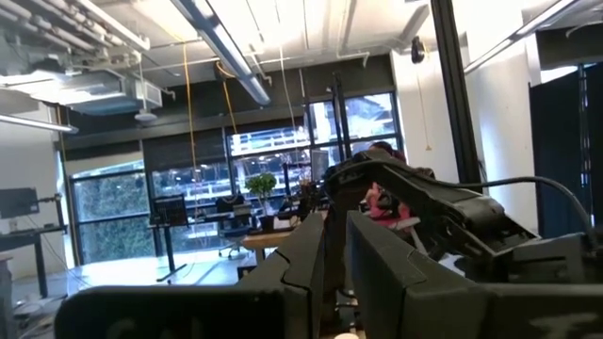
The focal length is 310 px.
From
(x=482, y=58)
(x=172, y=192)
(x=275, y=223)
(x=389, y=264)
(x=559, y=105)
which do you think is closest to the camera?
(x=389, y=264)

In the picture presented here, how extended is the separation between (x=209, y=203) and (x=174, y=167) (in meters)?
0.794

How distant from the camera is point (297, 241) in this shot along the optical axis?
79 mm

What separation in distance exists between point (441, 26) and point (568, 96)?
2.673 m

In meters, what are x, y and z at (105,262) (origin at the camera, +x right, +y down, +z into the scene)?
(-3.044, 1.371, 4.606)

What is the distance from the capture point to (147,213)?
4643mm

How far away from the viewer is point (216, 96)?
15.603 ft

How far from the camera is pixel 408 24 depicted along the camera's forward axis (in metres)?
4.103

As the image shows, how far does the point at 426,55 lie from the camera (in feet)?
14.981

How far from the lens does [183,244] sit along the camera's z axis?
4.413 m

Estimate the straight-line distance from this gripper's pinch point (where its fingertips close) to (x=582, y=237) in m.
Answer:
0.275

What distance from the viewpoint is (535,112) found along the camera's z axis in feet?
9.539

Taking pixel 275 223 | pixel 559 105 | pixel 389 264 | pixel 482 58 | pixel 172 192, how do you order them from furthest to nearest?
pixel 172 192 → pixel 482 58 → pixel 559 105 → pixel 275 223 → pixel 389 264

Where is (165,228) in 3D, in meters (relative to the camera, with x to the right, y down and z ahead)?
(-1.962, 0.789, 4.277)

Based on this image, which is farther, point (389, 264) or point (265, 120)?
point (265, 120)

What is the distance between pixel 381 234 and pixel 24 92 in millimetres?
5415

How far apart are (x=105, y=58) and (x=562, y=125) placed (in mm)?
4733

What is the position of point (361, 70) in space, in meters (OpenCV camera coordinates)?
(0.900, -1.626, 4.840)

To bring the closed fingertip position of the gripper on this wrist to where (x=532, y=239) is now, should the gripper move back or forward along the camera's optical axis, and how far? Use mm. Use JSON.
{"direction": "forward", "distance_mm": 203}

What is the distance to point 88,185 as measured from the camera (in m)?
4.687

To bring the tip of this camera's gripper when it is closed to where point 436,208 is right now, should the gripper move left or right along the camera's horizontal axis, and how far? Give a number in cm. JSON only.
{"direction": "right", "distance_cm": 14.3}

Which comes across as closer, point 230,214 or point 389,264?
point 389,264

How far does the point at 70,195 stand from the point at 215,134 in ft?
7.960

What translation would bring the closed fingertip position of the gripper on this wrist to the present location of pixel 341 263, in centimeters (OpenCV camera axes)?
(7.0, 17.9, 55.5)

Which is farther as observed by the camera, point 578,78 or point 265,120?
point 265,120

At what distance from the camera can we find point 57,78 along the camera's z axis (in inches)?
140.78

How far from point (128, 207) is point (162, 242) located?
29.96 inches
